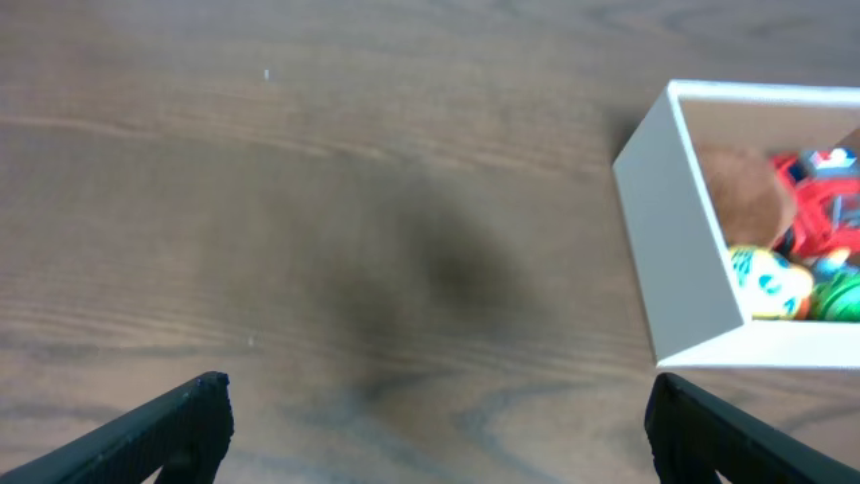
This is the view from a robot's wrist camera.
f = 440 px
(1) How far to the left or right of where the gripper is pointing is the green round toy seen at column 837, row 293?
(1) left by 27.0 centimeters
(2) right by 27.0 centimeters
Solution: 2
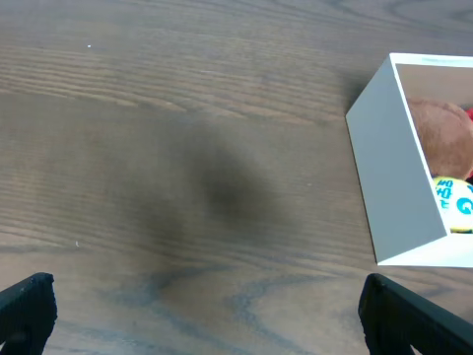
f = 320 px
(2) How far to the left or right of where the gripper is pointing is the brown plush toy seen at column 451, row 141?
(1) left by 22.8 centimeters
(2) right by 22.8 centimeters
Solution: 2
